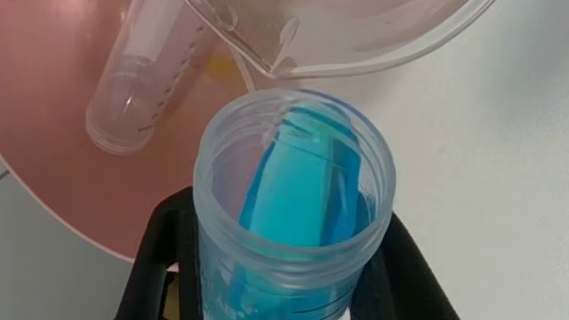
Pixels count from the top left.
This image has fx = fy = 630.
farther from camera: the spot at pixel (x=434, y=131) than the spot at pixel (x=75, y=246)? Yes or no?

No.

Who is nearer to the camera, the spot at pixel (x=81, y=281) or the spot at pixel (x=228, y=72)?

The spot at pixel (x=228, y=72).

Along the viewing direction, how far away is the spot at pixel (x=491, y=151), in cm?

25 cm.

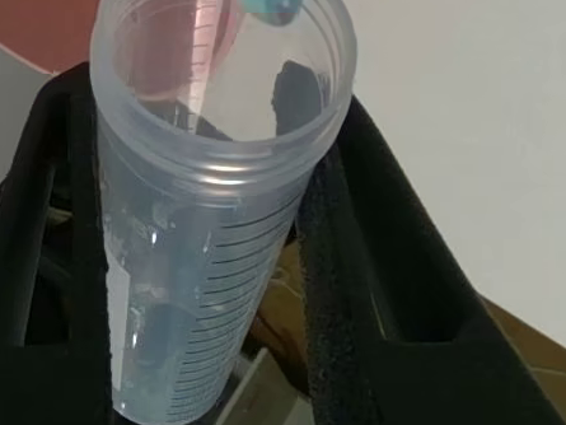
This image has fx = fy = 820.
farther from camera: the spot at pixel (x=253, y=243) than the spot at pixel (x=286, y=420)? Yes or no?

No.

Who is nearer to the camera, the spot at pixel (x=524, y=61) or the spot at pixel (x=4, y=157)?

The spot at pixel (x=524, y=61).

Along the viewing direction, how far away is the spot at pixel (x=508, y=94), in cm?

29 cm.

